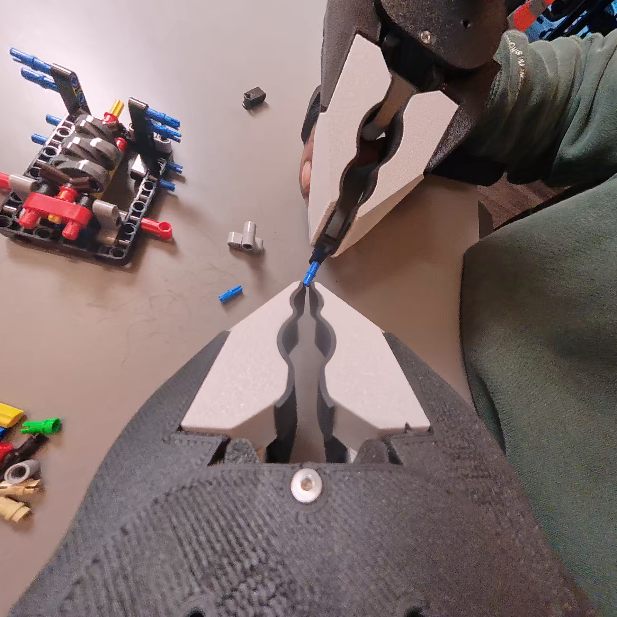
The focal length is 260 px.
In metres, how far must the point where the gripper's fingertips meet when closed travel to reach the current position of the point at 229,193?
0.096

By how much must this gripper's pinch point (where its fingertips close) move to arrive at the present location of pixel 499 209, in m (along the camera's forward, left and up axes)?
(1.520, -1.233, 0.626)

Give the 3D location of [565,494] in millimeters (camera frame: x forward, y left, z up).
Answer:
(157, -156, -113)

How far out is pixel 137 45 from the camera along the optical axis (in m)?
0.191

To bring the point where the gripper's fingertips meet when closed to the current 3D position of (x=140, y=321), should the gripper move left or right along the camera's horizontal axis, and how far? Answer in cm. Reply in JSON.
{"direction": "left", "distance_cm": 9.4}

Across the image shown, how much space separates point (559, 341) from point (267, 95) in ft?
1.001

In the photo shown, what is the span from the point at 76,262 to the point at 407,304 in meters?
0.229

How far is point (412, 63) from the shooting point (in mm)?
139

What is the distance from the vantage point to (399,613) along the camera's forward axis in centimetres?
3.7

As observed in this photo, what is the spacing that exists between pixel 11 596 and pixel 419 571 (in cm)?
16.4

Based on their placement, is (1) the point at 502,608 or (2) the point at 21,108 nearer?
(1) the point at 502,608

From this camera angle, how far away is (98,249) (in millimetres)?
141

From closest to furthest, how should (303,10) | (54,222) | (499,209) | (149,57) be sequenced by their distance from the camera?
(54,222) → (149,57) → (303,10) → (499,209)

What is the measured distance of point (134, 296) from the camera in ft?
0.482

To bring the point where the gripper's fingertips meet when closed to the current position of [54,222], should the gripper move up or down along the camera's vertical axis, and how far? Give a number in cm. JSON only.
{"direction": "up", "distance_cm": 2.6}

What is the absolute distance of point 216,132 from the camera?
0.197 metres

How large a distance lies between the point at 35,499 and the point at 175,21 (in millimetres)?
331

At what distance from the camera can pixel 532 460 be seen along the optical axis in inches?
6.81

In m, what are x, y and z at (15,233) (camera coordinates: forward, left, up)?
(0.125, 0.142, 0.036)

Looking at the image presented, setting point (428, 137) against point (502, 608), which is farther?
point (428, 137)

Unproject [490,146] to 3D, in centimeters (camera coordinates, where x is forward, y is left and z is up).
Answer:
(26.9, -18.9, 16.9)

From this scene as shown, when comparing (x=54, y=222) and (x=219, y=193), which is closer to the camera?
(x=54, y=222)

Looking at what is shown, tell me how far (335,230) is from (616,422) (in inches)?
8.58

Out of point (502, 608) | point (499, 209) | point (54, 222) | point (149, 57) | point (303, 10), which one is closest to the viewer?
point (502, 608)

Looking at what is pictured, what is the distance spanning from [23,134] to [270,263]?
0.155m

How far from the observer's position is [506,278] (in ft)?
0.743

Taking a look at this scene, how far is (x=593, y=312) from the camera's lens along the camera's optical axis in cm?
17.9
